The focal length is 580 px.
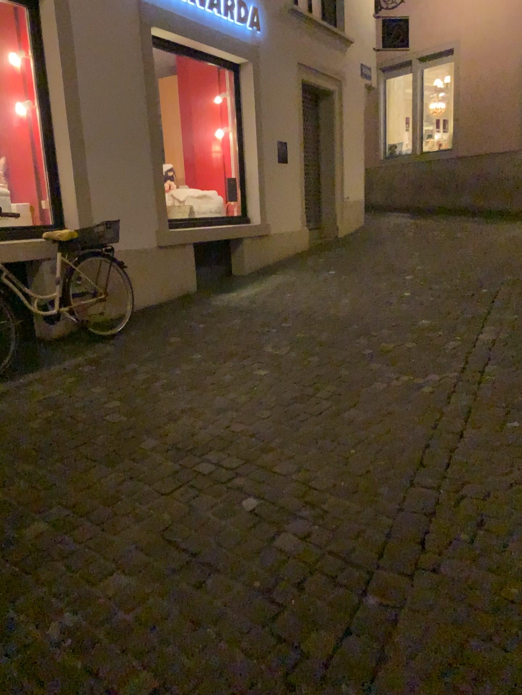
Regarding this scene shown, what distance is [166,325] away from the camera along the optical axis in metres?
4.98

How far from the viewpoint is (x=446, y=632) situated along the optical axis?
1.69 metres

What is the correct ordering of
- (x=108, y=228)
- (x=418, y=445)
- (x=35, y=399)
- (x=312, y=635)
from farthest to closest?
(x=108, y=228) → (x=35, y=399) → (x=418, y=445) → (x=312, y=635)

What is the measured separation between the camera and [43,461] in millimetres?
2791

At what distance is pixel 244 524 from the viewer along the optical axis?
227 cm

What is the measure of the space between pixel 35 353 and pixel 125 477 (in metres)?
2.04

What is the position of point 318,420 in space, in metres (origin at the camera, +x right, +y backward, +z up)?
(0.31, -3.09, -0.44)

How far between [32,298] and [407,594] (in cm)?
341

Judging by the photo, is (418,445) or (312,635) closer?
(312,635)

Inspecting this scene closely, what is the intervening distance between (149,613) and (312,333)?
2.97 meters

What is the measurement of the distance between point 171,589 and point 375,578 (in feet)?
2.26

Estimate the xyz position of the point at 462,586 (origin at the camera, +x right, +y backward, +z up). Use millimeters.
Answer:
(654, -1861, -798)

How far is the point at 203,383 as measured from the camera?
366 centimetres

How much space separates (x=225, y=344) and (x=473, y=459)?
2220 mm

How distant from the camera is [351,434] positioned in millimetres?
2936

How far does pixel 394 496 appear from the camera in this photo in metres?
2.39

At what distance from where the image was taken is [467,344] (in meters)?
4.12

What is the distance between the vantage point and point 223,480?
2568 mm

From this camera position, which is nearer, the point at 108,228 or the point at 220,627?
the point at 220,627

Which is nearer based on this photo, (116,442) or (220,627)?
(220,627)

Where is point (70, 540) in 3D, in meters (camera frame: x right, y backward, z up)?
(-0.73, -2.21, -0.77)

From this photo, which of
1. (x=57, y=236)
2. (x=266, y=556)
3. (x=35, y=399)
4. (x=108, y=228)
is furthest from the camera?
(x=108, y=228)

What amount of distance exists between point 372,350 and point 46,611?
9.25ft
